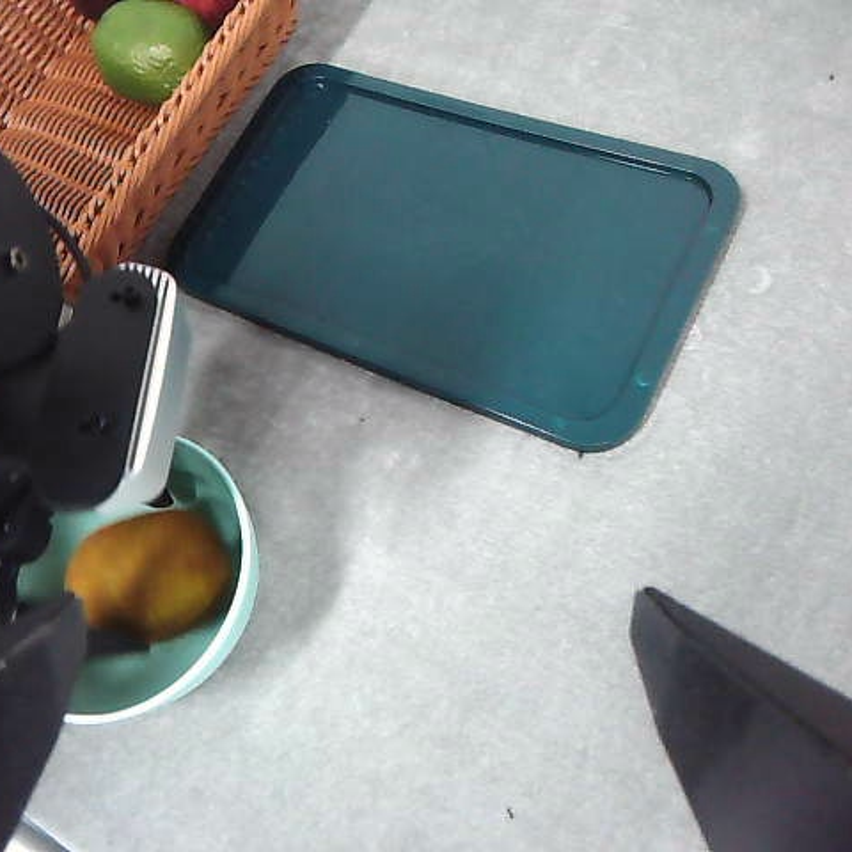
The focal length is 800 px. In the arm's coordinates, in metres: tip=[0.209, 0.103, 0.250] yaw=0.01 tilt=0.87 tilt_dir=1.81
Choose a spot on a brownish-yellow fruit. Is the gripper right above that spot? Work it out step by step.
Brownish-yellow fruit: at (149, 575)
Going straight down, the gripper lands at: (501, 752)
Error right in the image ~ -0.134 m
Error up in the image ~ 0.064 m
Image right, in the arm's axes = (cos(yaw), sin(yaw)) = (cos(0.01), sin(0.01)) = (1.000, 0.010)
Image up, in the arm's axes = (-sin(yaw), cos(yaw)) = (-0.010, 1.000)
Move = error right * image right + error up * image up = -0.134 * (1.000, 0.010) + 0.064 * (-0.010, 1.000) = (-0.135, 0.063) m
Target = tip + move = (0.209, 0.103) + (-0.135, 0.063) = (0.074, 0.166) m
Length of the move = sqrt((-0.135)**2 + 0.063**2) = 0.149 m
Lined up (within 0.02 m)? 0.149 >= 0.02, so no
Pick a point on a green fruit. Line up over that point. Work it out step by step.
Green fruit: at (149, 43)
Going straight down, the gripper lands at: (501, 752)
Error right in the image ~ -0.155 m
Error up in the image ~ 0.353 m
Image right, in the arm's axes = (cos(yaw), sin(yaw)) = (cos(0.01), sin(0.01)) = (1.000, 0.010)
Image up, in the arm's axes = (-sin(yaw), cos(yaw)) = (-0.010, 1.000)
Move = error right * image right + error up * image up = -0.155 * (1.000, 0.010) + 0.353 * (-0.010, 1.000) = (-0.159, 0.351) m
Target = tip + move = (0.209, 0.103) + (-0.159, 0.351) = (0.050, 0.454) m
Length of the move = sqrt((-0.159)**2 + 0.351**2) = 0.385 m
Lined up to begin with (within 0.02 m)? 0.385 >= 0.02, so no
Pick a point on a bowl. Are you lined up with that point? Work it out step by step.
Bowl: at (118, 684)
Going straight down, the gripper lands at: (501, 752)
Error right in the image ~ -0.152 m
Error up in the image ~ 0.025 m
Image right, in the arm's axes = (cos(yaw), sin(yaw)) = (cos(0.01), sin(0.01)) = (1.000, 0.010)
Image up, in the arm's axes = (-sin(yaw), cos(yaw)) = (-0.010, 1.000)
Move = error right * image right + error up * image up = -0.152 * (1.000, 0.010) + 0.025 * (-0.010, 1.000) = (-0.152, 0.023) m
Target = tip + move = (0.209, 0.103) + (-0.152, 0.023) = (0.057, 0.126) m
Length of the move = sqrt((-0.152)**2 + 0.023**2) = 0.154 m
Lined up (within 0.02 m)? 0.154 >= 0.02, so no
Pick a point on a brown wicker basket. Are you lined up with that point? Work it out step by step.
Brown wicker basket: at (141, 149)
Going straight down, the gripper lands at: (501, 752)
Error right in the image ~ -0.152 m
Error up in the image ~ 0.277 m
Image right, in the arm's axes = (cos(yaw), sin(yaw)) = (cos(0.01), sin(0.01)) = (1.000, 0.010)
Image up, in the arm's axes = (-sin(yaw), cos(yaw)) = (-0.010, 1.000)
Move = error right * image right + error up * image up = -0.152 * (1.000, 0.010) + 0.277 * (-0.010, 1.000) = (-0.155, 0.275) m
Target = tip + move = (0.209, 0.103) + (-0.155, 0.275) = (0.054, 0.378) m
Length of the move = sqrt((-0.155)**2 + 0.275**2) = 0.316 m
Lined up (within 0.02 m)? 0.316 >= 0.02, so no
